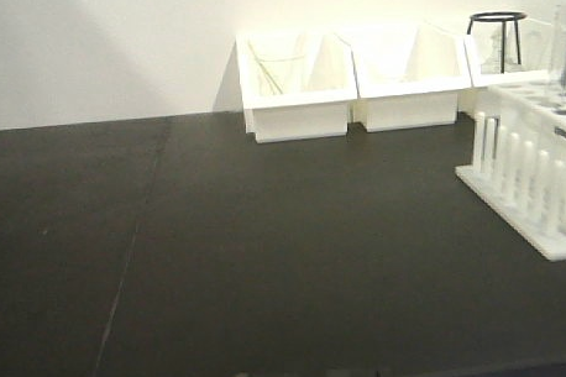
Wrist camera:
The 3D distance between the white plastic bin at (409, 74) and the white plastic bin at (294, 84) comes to 0.20 metres.
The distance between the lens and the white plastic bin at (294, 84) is 0.98 metres.
